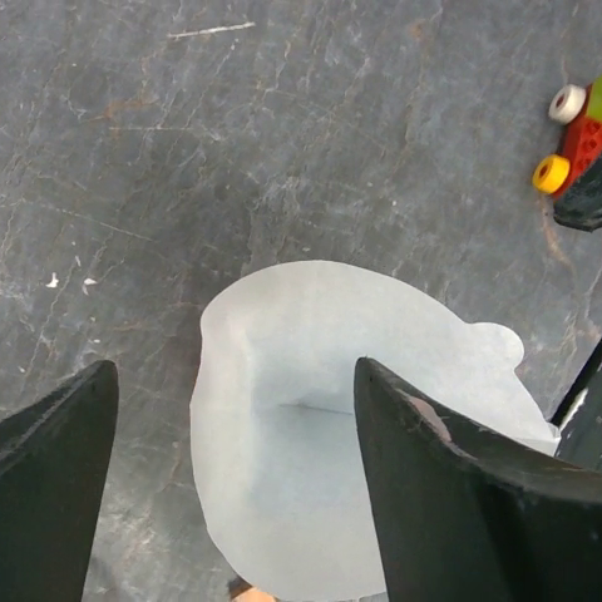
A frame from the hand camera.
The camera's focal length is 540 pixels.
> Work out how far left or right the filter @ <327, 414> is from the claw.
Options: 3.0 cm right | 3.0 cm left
3.0 cm right
